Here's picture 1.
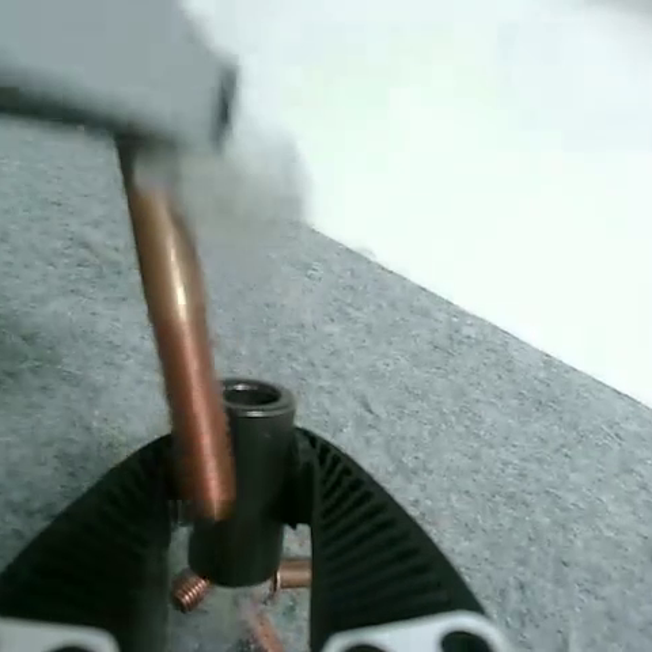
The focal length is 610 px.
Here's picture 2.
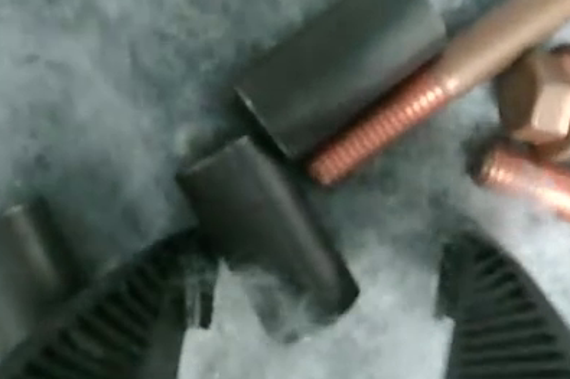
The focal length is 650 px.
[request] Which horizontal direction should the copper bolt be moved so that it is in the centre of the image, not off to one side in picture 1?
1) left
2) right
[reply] 2)
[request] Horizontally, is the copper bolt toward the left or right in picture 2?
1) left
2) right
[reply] 2)
